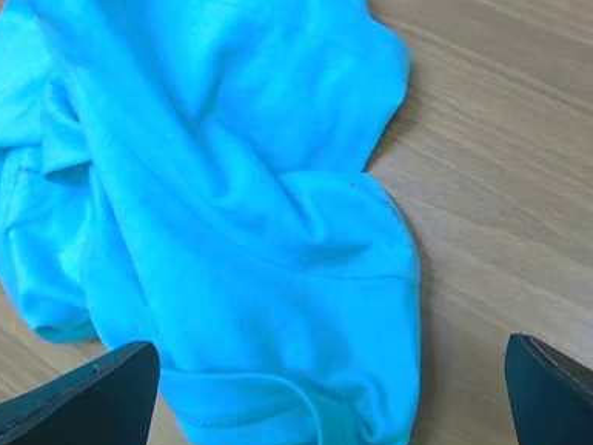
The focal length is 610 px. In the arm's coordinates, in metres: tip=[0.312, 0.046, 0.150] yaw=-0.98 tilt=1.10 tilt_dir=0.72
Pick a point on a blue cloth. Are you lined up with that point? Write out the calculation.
Blue cloth: at (157, 130)
Going straight down, the gripper lands at: (403, 373)
Gap right in the image ≈ -0.087 m
Gap up in the image ≈ 0.095 m
Image right, in the arm's axes = (cos(yaw), sin(yaw)) = (cos(-0.98), sin(-0.98)) = (0.557, -0.830)
Image up, in the arm's axes = (-sin(yaw), cos(yaw)) = (0.830, 0.557)
Move = gap right · image right + gap up · image up = -0.087 · (0.557, -0.830) + 0.095 · (0.830, 0.557) = (0.030, 0.125) m
Goal = tip + move = (0.312, 0.046) + (0.030, 0.125) = (0.342, 0.171) m
Length of the move = √(0.030² + 0.125²) = 0.129 m
Lined up (within 0.02 m)? 0.129 ≥ 0.02, so no
